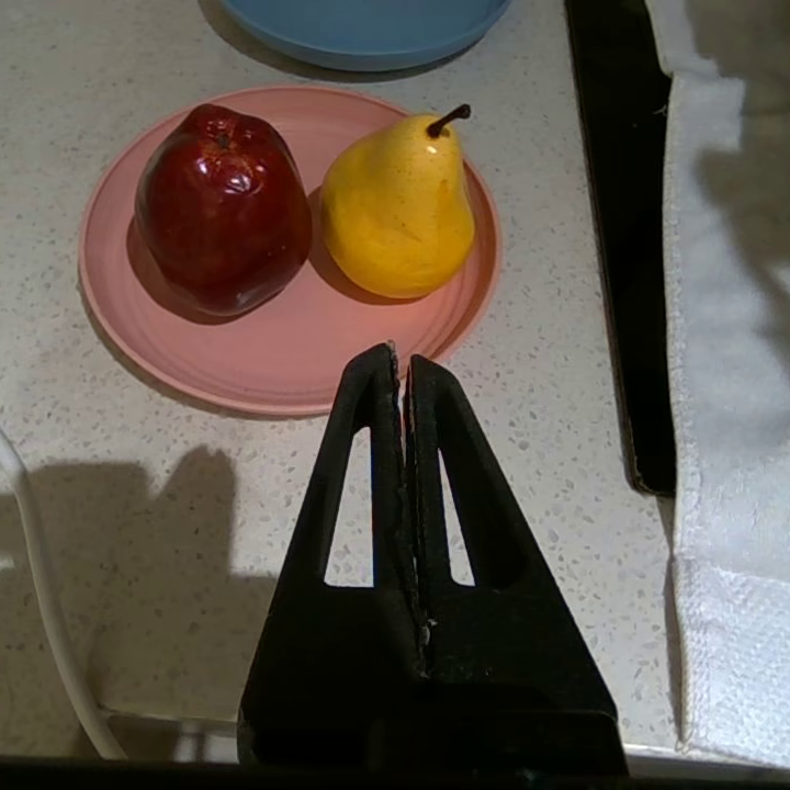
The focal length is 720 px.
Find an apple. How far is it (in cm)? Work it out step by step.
Location: (221, 199)
Opposite edges: (178, 125), (271, 296)
Span in the image = √((271 − 178)² + (296 − 125)²) = 195 px
Real span ≈ 7.8 cm
Depth = focal length × real span ÷ span in the image = 720 × 7.8 ÷ 195 = 28.8 cm
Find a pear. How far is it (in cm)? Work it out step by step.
Location: (396, 212)
Opposite edges: (394, 123), (400, 298)
Span in the image = √((400 − 394)² + (298 − 123)²) = 175 px
Real span ≈ 7.5 cm
Depth = focal length × real span ÷ span in the image = 720 × 7.5 ÷ 175 = 30.9 cm
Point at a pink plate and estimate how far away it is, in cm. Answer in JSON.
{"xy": [260, 363], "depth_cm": 32.4}
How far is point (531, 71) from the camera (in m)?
0.440
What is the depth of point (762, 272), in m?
0.358
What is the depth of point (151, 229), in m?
0.288
